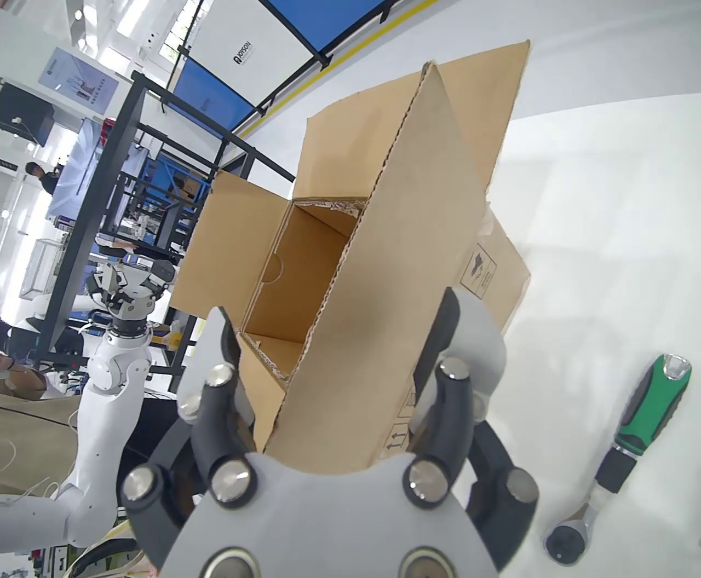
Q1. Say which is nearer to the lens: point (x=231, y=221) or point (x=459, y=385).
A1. point (x=459, y=385)

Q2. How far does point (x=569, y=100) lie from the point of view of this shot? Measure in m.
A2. 0.900m

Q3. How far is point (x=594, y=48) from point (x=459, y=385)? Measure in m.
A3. 1.564m

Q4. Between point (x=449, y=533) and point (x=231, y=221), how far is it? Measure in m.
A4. 0.434m

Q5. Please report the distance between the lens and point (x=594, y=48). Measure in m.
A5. 0.864m

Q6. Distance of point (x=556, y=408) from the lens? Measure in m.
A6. 0.248m

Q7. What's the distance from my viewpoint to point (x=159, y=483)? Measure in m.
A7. 0.065m

